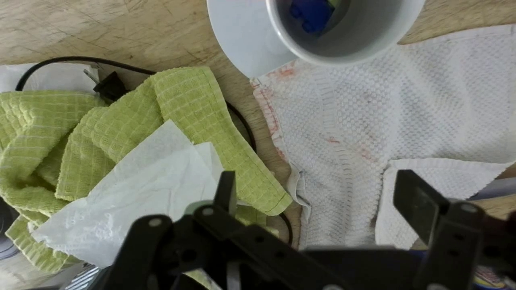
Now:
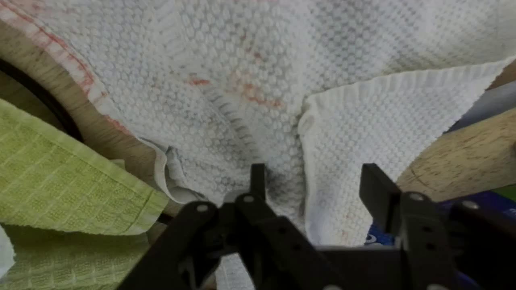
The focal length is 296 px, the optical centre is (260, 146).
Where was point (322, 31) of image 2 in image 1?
[403, 129]
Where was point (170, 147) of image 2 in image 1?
[301, 171]
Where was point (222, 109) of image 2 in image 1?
[340, 157]
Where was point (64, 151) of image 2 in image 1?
[251, 160]
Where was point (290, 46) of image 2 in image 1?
[388, 136]
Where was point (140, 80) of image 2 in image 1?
[300, 133]
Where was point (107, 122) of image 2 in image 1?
[274, 150]
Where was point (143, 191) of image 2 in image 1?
[281, 192]
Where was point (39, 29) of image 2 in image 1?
[267, 103]
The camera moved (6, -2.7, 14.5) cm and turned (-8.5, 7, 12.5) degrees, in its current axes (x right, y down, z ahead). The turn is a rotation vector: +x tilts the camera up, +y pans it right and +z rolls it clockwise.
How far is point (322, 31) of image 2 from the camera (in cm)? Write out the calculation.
Same point in image 1: (403, 129)
Lens distortion: small
With the camera's turn undone = (403, 129) rotated by (8.5, -7, -12.5) degrees = (353, 60)
Disparity in x = 353 − 322 = 31 px
Pixels from centre = 353 − 260 = 93 px
Depth = (focal length × move right − pixels from centre × move ahead) / disparity = (296 × 6 − 93 × 14.5) / 31 = (1776 − 1348.5) / 31 = 427.5 / 31 = 13.8 cm
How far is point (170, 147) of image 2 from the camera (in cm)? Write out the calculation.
Same point in image 1: (301, 171)
Lens distortion: small
With the camera's turn undone = (301, 171) rotated by (8.5, -7, -12.5) degrees = (264, 122)
Disparity in x = 264 − 170 = 94 px
Pixels from centre = 264 − 260 = 4 px
Depth = (focal length × move right − pixels from centre × move ahead) / disparity = (296 × 6 − 4 × 14.5) / 94 = (1776 − 58) / 94 = 1718 / 94 = 18.3 cm
